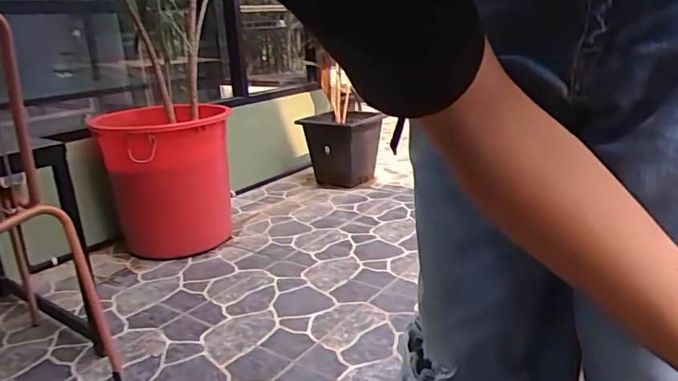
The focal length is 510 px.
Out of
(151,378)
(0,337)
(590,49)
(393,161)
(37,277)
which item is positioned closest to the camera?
(590,49)

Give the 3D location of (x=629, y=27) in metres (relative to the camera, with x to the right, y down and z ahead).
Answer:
(0.201, -0.113, 0.357)

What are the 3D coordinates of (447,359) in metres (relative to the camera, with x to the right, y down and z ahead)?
(0.101, 0.156, 0.475)

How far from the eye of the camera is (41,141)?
3.401 feet

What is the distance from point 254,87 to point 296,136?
350 millimetres

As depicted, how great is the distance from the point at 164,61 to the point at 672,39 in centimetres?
187.4

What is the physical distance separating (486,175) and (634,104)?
12.7cm

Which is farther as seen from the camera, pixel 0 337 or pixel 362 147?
pixel 362 147

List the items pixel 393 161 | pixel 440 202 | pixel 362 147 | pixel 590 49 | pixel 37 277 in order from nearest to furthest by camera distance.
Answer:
pixel 590 49, pixel 440 202, pixel 37 277, pixel 362 147, pixel 393 161

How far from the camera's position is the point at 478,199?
1.144 feet

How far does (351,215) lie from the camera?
2151 millimetres

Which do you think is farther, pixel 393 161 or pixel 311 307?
pixel 393 161

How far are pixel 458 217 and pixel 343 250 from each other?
1.38m

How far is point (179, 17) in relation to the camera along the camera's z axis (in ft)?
5.95

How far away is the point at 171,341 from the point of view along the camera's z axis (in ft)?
4.30

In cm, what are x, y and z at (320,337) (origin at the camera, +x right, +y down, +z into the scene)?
(-4.8, 37.0, 129.8)

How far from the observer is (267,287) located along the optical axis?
1.57 metres

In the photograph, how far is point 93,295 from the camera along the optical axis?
121.2cm

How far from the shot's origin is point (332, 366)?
118.8 centimetres

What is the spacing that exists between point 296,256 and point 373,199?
61.9 cm

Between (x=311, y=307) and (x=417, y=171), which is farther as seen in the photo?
(x=311, y=307)

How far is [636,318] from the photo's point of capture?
0.29 meters

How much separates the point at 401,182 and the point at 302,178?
54.8cm
